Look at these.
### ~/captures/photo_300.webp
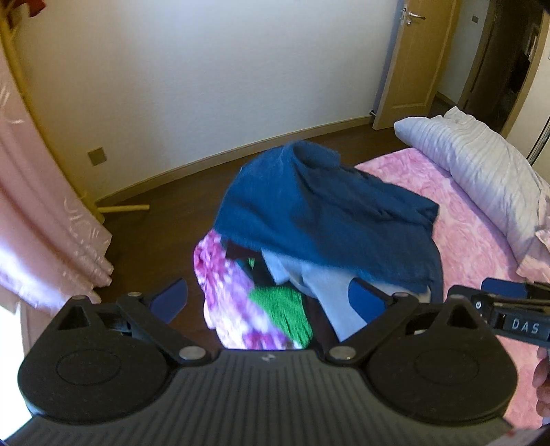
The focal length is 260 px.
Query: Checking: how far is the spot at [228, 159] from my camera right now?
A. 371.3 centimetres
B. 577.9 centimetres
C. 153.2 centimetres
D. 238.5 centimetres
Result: C
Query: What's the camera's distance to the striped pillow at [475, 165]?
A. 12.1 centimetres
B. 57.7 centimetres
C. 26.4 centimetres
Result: B
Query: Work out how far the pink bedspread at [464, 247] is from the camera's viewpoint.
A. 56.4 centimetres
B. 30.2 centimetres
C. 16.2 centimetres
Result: A
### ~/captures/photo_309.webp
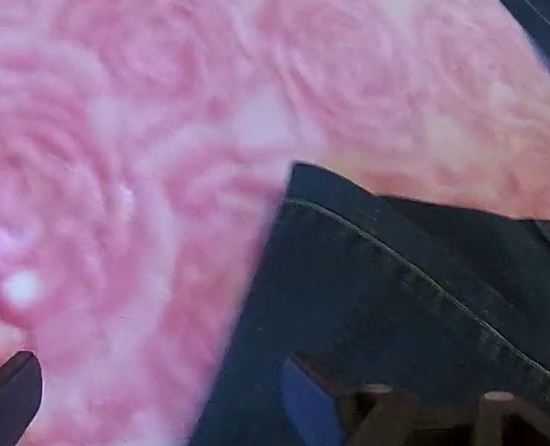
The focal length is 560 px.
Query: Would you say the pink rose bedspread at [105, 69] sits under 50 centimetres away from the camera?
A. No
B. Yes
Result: B
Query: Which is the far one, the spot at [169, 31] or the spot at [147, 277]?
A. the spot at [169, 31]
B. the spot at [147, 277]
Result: A
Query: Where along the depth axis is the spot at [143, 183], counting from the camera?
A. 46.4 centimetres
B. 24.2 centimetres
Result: B
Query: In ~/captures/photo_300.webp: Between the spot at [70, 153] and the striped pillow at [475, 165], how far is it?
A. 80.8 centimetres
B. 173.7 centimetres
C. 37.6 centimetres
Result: B
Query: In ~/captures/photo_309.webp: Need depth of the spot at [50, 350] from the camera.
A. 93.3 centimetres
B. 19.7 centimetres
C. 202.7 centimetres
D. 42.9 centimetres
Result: B
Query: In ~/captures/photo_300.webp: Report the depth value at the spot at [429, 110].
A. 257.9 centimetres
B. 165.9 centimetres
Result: B
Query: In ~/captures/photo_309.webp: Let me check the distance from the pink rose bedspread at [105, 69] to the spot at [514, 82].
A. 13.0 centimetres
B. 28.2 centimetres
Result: B
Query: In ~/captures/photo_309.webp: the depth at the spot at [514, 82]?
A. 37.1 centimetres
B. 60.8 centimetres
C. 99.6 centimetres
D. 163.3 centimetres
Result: A
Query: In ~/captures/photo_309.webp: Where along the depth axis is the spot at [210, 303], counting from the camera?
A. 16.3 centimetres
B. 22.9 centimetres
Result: B
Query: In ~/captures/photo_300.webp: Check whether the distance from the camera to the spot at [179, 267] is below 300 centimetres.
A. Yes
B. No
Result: A
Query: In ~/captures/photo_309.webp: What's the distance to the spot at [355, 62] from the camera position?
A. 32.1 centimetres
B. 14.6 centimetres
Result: A
